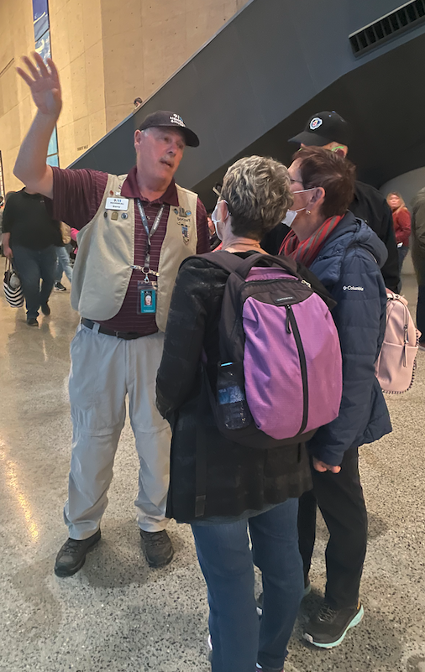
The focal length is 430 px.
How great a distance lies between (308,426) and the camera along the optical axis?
1042mm

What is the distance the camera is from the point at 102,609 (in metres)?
1.65

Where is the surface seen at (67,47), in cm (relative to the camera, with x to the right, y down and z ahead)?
(-400, -798, 1190)

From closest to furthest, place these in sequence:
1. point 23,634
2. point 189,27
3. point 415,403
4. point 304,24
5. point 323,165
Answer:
point 323,165
point 23,634
point 415,403
point 304,24
point 189,27

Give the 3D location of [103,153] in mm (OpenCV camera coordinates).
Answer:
(-2363, -3959, 9359)

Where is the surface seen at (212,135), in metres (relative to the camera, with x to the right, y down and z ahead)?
(0.01, -3.48, 7.47)

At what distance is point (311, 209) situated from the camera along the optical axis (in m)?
1.33

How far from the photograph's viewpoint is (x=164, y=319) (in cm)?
175

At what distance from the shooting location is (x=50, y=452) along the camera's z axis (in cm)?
279

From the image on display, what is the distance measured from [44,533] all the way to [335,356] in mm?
1738

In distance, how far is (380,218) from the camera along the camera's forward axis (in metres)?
1.79

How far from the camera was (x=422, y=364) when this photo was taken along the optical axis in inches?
167

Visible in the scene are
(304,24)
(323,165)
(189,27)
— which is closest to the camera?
(323,165)

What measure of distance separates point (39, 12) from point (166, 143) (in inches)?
611

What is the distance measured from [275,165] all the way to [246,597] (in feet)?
3.66

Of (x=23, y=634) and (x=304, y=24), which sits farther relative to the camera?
(x=304, y=24)

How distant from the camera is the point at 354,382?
3.96 ft

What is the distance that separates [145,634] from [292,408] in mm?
1150

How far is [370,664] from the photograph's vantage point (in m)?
1.46

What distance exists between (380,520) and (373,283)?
148 centimetres

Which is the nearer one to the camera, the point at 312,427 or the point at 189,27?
the point at 312,427

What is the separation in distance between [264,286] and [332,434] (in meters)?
0.49
